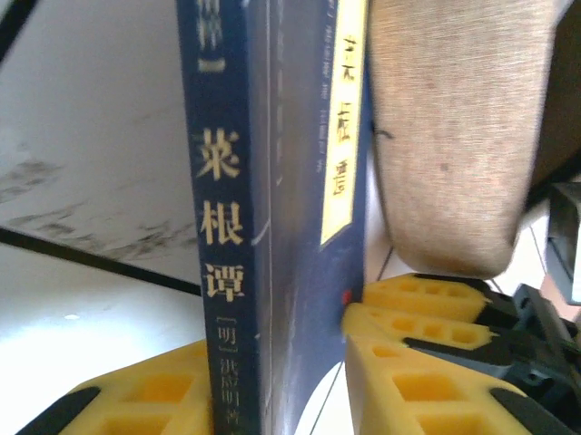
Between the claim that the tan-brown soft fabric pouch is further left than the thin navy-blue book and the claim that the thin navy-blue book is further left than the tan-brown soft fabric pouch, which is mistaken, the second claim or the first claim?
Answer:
the first claim
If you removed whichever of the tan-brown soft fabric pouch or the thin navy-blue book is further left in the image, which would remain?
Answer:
the tan-brown soft fabric pouch
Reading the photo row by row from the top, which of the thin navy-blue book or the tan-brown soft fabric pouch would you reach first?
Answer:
the tan-brown soft fabric pouch
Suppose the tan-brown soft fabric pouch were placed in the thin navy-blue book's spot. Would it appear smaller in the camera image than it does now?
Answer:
no
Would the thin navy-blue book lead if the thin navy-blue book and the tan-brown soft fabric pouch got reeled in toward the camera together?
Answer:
yes
